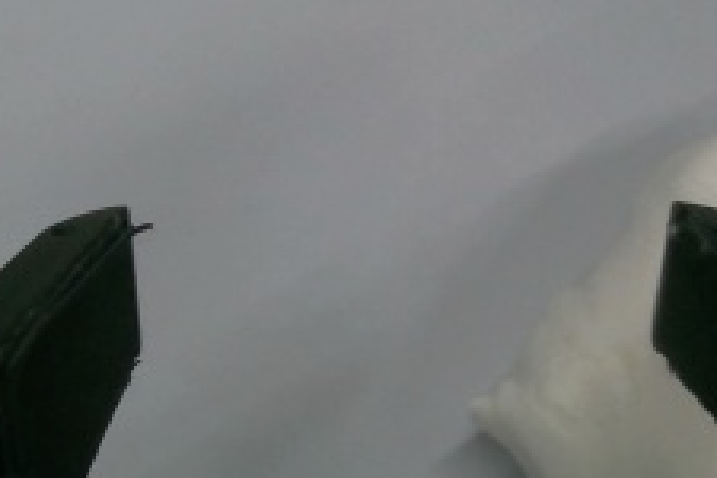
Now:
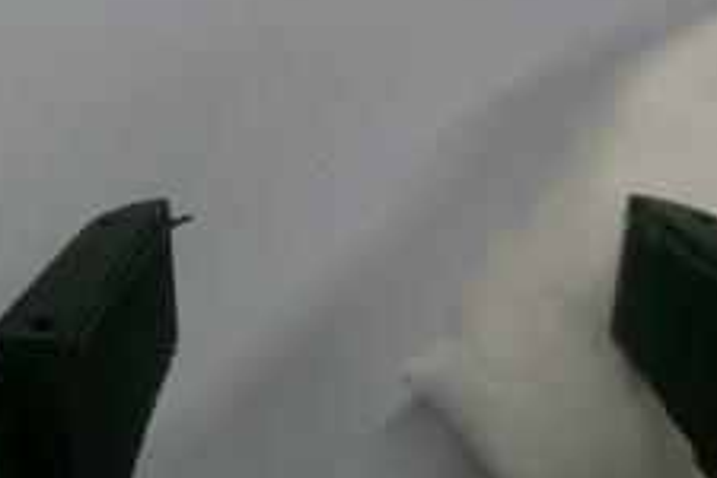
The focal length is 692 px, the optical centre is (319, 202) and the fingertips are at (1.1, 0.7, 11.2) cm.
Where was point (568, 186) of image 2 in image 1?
[631, 255]
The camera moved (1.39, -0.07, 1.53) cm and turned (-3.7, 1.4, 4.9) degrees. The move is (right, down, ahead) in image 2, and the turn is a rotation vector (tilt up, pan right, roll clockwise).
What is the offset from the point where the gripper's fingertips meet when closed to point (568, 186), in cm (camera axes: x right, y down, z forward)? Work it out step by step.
In image 1: (631, 255)
Lens distortion: small
With the camera's turn undone = (631, 255) rotated by (3.7, -1.4, -4.9) degrees = (612, 184)
Disparity in x = 612 - 568 = 44 px
Pixels from centre = 612 - 319 = 293 px
Depth = (focal length * move right - pixels from centre * move ahead) / disparity = (692 * 1.39 - 293 * 1.53) / 44 = (961.88 - 448.29) / 44 = 513.59 / 44 = 11.7 cm
Right of the camera = (x - centre x) * depth / focal length = (568 - 319) * 11.7 / 692 = 4.2 cm
Down from the camera = (y - centre y) * depth / focal length = (186 - 202) * 11.7 / 692 = -0.3 cm
Offset = (right, down, depth) - fingertips = (4.2, -0.3, 11.7) - (1.1, 0.7, 11.2) = (3.1, -1.0, 0.5) cm
Is that point where the fingertips would close? maybe
